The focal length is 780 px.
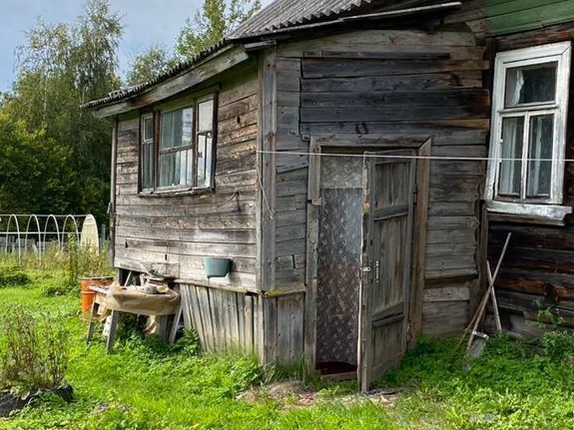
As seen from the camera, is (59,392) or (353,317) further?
(353,317)

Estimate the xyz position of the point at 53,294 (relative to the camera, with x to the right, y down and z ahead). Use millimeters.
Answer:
(-4719, 1624, 16358)

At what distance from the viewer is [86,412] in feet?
21.5

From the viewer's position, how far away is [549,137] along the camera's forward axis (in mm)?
7412

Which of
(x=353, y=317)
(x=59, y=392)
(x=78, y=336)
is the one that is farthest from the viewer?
(x=78, y=336)

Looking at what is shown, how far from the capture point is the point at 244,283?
7930 mm

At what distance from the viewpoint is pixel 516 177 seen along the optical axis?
7.75 meters

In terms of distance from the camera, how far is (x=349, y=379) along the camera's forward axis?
24.7 feet

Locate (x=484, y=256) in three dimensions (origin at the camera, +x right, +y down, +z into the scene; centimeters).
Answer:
(206, 44, 799)

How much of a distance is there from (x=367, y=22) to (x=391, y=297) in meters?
2.69

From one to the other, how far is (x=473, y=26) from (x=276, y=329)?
365 centimetres

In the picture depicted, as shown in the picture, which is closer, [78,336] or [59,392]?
[59,392]

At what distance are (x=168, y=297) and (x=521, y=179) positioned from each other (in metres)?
4.26

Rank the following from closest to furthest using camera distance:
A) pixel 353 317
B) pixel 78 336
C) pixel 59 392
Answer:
1. pixel 59 392
2. pixel 353 317
3. pixel 78 336

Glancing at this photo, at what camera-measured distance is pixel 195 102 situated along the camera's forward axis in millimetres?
9678

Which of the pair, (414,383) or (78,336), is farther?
(78,336)

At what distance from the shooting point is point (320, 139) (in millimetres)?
7588

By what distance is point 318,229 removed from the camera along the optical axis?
7957 mm

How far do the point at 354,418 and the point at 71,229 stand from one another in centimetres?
2321

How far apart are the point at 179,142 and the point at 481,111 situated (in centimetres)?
417

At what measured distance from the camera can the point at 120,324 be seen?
9.72 metres

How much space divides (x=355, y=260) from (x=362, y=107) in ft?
5.97

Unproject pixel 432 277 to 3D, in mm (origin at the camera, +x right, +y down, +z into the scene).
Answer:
(1502, 645, 7923)
